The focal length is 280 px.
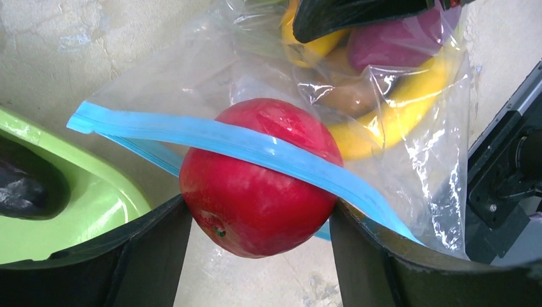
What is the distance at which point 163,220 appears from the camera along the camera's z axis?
104 millimetres

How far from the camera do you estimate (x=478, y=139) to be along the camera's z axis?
0.332 m

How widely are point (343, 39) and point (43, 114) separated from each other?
0.234 m

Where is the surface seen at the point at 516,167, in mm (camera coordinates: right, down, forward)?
(291, 15, 328)

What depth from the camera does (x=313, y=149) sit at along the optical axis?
116 mm

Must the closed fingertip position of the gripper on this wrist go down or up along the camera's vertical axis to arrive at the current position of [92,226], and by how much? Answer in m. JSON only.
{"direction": "down", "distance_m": 0.035}

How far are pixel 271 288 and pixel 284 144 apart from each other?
219 mm

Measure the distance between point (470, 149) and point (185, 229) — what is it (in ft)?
1.133

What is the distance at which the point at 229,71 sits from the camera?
0.243 m

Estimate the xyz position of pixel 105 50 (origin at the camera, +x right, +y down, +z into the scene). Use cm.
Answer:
(-13.4, -8.2, 21.6)

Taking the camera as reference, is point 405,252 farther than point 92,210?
No

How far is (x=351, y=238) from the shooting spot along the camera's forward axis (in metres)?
0.103

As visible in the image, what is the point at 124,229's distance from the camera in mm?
93

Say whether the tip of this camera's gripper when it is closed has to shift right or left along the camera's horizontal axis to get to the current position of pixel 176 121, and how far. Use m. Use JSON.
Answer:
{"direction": "left", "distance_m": 0.034}

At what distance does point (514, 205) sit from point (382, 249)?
0.386 meters

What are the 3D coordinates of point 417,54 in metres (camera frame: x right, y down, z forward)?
(0.101, -0.071, 0.194)

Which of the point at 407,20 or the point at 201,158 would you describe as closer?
the point at 201,158

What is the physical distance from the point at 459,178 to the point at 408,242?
0.967 feet

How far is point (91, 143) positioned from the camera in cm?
22.0

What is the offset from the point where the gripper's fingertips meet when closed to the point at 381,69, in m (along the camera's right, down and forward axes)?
(0.086, -0.087, 0.054)

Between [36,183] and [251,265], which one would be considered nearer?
[36,183]

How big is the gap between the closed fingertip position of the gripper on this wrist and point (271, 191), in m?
0.042

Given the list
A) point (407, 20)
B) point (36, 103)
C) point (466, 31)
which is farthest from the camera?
point (466, 31)

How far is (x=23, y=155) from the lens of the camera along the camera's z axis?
0.596 feet

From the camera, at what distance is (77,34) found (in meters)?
0.209

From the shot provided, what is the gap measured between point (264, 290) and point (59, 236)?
0.186 meters

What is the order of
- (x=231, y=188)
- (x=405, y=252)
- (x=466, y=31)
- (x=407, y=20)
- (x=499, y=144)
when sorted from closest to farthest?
(x=405, y=252), (x=231, y=188), (x=407, y=20), (x=466, y=31), (x=499, y=144)
